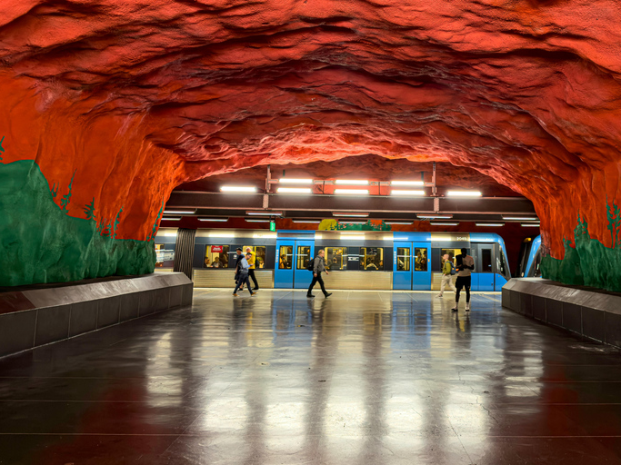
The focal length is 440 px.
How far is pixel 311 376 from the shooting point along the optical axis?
15.8 feet

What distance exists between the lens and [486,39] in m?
5.37

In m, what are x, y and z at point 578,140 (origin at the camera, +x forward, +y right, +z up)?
(7.40, 4.55, 1.56)

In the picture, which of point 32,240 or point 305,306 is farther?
point 305,306

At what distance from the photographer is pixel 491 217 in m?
18.2

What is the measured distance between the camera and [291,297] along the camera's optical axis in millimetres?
15245

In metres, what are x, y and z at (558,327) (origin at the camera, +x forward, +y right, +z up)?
(8.93, 5.07, -1.94)

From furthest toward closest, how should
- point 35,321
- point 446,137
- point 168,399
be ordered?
point 446,137
point 35,321
point 168,399

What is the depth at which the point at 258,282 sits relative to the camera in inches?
784

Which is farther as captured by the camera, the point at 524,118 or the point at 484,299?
the point at 484,299

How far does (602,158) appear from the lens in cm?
760

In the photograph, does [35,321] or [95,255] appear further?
[95,255]

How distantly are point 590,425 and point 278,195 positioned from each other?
13.2m

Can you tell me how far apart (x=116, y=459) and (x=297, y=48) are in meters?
5.39

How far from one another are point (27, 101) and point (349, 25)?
4.49 meters

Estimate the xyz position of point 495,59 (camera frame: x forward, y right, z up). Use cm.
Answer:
(602, 254, 238)

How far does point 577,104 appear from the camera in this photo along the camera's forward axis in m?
6.38

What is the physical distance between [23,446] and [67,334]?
4.36 metres

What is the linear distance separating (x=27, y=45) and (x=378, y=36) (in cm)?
425

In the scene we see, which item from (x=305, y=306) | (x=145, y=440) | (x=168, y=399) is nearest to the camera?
(x=145, y=440)

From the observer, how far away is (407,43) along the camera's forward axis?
5.89 metres

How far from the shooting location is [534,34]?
16.6 ft

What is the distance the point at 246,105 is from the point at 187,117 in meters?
1.27
